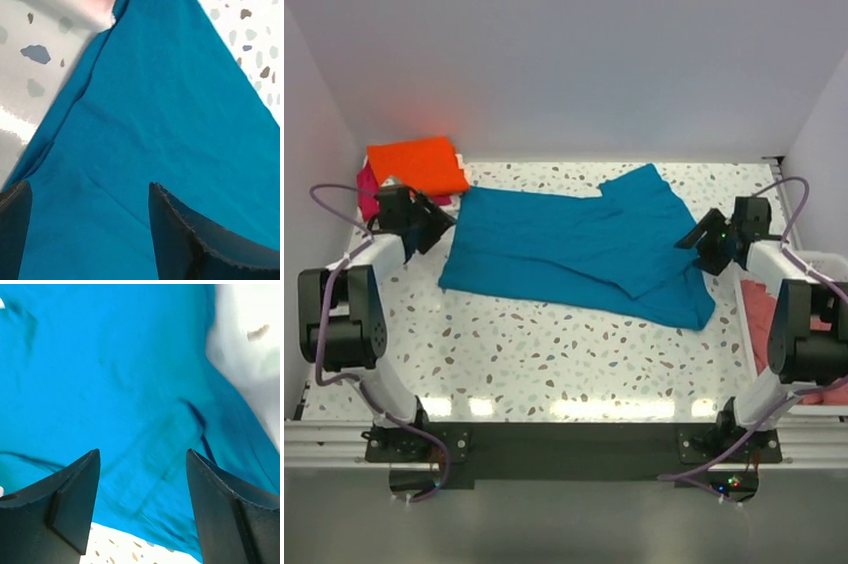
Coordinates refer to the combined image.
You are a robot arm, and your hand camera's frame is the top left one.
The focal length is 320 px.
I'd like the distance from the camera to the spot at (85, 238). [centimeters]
Approximately 23.9 cm

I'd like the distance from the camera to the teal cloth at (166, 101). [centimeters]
Approximately 27.4 cm

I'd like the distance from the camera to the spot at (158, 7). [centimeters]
Approximately 25.1 cm

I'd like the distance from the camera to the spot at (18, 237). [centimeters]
Approximately 12.1 cm

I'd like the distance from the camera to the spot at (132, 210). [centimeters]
Approximately 26.7 cm

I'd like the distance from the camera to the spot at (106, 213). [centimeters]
Approximately 24.8 cm

